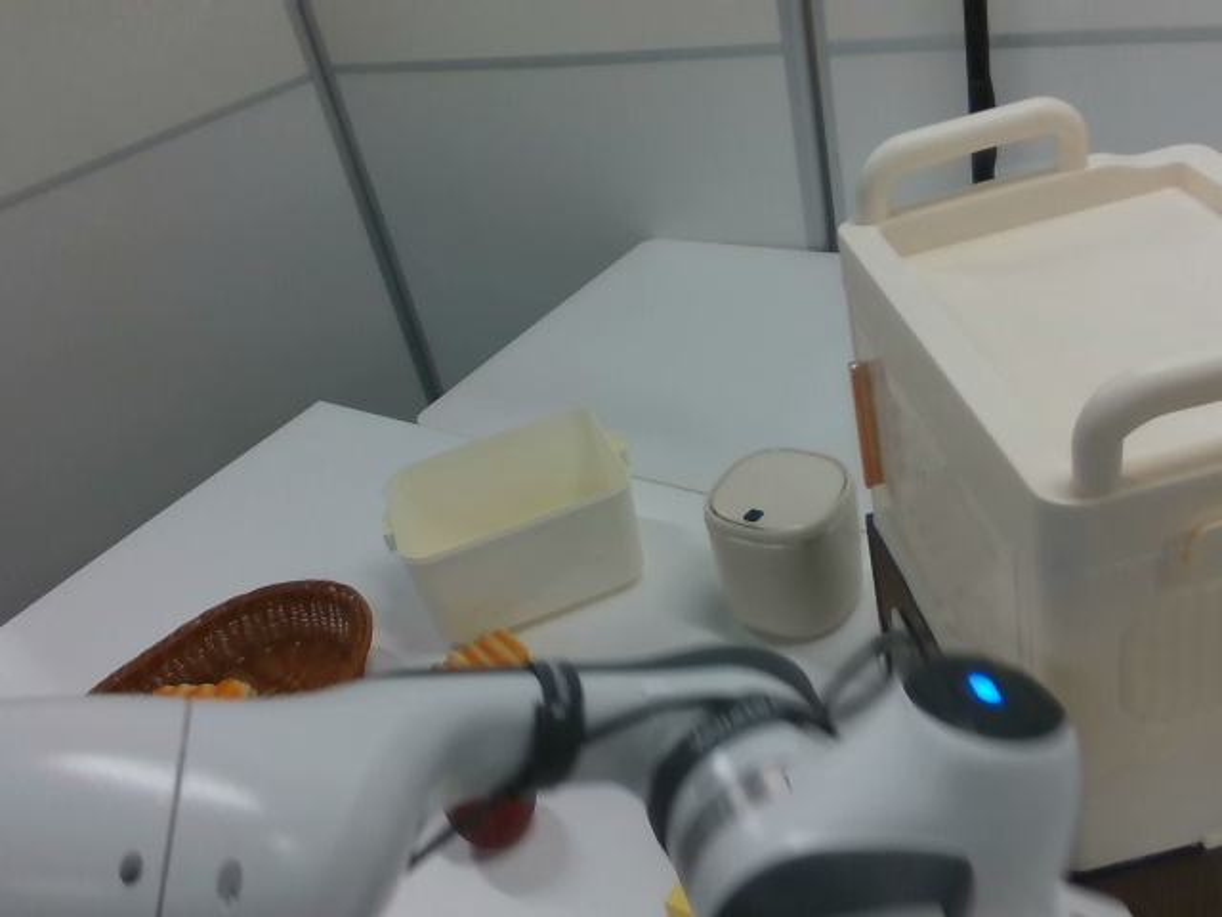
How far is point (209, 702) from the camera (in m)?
0.435
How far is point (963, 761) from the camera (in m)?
0.467
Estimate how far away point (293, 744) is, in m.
0.421
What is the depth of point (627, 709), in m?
0.554
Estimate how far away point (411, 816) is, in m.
0.441
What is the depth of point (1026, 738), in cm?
47.0
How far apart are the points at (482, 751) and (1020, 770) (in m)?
0.229
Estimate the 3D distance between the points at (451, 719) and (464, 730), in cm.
1.2
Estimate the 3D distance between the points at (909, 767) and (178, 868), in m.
0.281
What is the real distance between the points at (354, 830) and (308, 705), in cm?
6.0
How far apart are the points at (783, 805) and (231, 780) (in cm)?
22.3
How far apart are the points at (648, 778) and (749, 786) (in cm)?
7.4
